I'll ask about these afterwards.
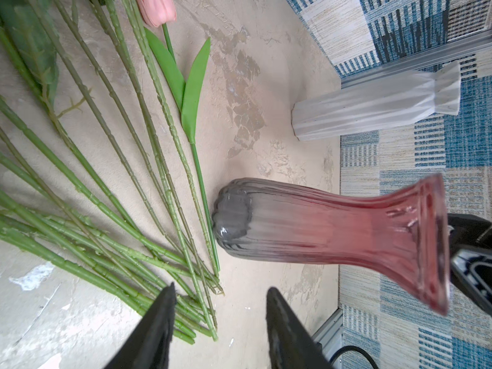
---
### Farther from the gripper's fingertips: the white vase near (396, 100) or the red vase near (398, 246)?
the white vase

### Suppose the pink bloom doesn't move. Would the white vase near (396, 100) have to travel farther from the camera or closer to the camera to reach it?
closer

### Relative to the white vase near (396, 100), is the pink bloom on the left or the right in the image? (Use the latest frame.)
left

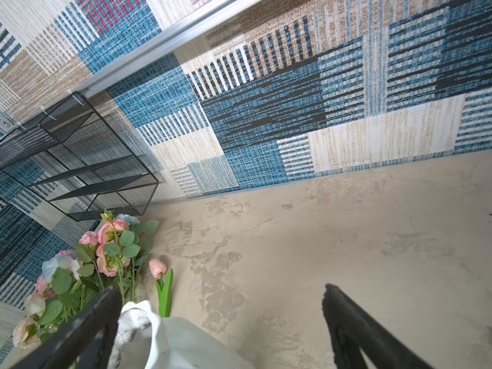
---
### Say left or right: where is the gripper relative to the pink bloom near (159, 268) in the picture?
right

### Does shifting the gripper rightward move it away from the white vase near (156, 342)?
yes

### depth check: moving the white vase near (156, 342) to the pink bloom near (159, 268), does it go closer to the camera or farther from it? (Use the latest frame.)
farther

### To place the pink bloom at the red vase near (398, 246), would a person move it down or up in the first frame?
down

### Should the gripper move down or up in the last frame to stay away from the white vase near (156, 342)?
up

